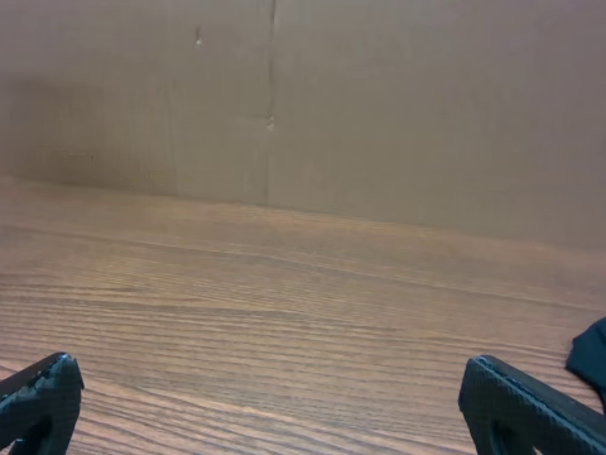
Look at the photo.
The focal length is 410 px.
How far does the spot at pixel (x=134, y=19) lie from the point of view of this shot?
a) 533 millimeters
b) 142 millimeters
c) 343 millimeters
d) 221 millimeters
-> a)
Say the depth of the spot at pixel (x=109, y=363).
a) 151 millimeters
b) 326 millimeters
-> b)
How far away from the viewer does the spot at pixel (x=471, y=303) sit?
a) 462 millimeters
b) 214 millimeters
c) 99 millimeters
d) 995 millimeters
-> a)
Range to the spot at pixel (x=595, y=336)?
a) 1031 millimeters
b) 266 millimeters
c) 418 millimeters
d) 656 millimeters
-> c)
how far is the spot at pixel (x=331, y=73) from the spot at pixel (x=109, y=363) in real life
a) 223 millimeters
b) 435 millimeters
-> b)
